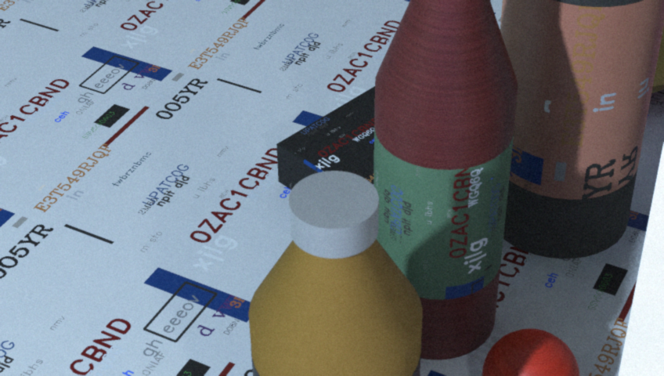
Measure the bottle at (335, 291) to the point at (63, 168), straight line. Use mm. A rough figure will do. Return JSON.
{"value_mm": 331}

Give me the direct distance from the point at (366, 160) to the point at (311, 256). Use mm. A rough figure will do. Return JSON.
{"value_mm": 251}

I'd like the distance from the camera to the point at (311, 256). Use mm. A rough figure will do. Return JSON.
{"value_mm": 421}

